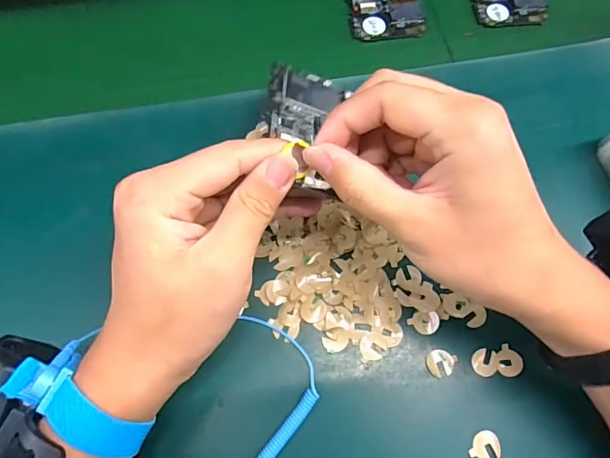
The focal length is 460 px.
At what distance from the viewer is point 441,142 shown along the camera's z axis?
198 millimetres

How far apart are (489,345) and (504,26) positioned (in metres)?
0.282

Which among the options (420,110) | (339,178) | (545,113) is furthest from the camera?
(545,113)

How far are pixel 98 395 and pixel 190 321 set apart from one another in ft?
0.189

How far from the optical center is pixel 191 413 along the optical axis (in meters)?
0.294

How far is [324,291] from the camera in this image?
0.314 meters

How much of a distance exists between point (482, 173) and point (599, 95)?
0.254 m

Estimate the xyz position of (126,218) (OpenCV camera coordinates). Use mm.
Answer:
(-79, -5, 208)

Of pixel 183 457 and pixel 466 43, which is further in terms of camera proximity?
pixel 466 43

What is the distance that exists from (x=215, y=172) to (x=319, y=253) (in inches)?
4.87

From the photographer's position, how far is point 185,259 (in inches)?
8.19

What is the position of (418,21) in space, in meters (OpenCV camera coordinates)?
(0.100, -0.183, 0.401)

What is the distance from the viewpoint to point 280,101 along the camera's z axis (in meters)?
0.294

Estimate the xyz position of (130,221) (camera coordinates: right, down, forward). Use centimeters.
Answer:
(-7.7, -0.3, 20.7)

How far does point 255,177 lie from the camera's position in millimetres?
229

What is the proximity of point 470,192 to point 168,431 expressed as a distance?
0.228 metres

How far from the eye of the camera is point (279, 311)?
31.1cm

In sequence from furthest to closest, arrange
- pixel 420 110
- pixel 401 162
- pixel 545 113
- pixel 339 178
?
pixel 545 113, pixel 401 162, pixel 339 178, pixel 420 110

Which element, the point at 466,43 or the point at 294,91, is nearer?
the point at 294,91

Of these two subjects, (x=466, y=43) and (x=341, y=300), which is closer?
(x=341, y=300)

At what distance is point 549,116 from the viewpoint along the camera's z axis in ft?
1.194

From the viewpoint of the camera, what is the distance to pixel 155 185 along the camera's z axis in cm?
20.8

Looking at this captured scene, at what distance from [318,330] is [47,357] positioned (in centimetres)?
15.5
